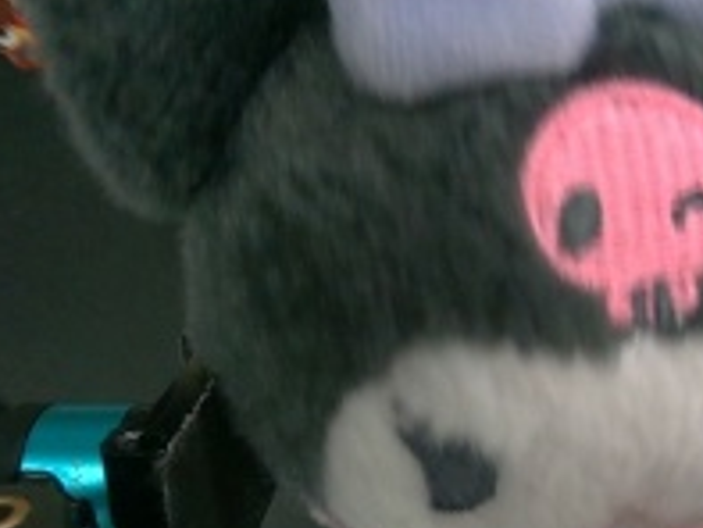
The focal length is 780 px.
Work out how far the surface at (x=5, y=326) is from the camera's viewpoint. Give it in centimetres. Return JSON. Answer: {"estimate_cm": 28.9}
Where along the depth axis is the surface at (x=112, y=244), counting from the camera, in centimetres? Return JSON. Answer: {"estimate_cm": 29.5}
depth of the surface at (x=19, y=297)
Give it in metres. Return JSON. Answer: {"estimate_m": 0.292}
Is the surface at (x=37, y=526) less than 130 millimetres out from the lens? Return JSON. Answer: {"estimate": true}
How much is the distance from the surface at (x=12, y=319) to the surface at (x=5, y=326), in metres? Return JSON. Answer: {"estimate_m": 0.003}
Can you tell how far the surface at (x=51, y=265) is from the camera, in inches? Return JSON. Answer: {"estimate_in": 11.6}
